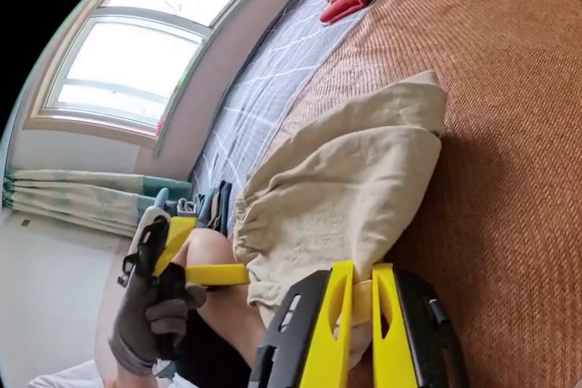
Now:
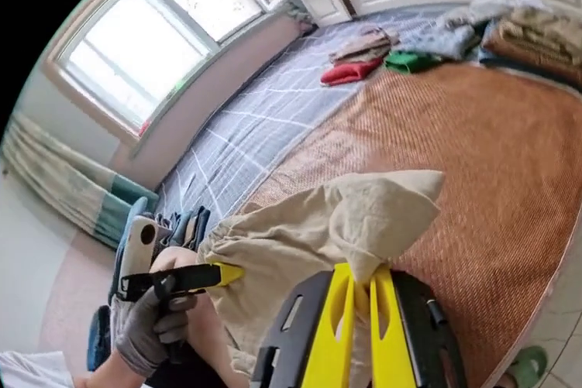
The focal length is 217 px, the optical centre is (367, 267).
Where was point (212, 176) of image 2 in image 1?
[231, 149]
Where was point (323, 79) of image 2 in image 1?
[323, 18]
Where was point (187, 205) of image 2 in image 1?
[214, 184]
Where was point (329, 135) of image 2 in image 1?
[337, 66]
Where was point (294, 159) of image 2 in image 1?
[303, 103]
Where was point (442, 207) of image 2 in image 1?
[499, 111]
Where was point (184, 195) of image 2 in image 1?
[211, 175]
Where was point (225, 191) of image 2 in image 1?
[242, 159]
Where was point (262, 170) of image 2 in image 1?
[272, 126]
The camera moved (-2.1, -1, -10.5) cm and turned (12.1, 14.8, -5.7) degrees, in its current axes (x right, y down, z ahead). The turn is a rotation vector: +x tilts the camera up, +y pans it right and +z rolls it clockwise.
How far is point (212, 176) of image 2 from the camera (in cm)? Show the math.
Same point in image 1: (231, 149)
Lens distortion: too large to triangulate
Estimated depth ≈ 73.9 cm
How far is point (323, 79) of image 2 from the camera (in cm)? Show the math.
Same point in image 1: (323, 18)
Lens distortion: too large to triangulate
Estimated depth ≈ 62.5 cm
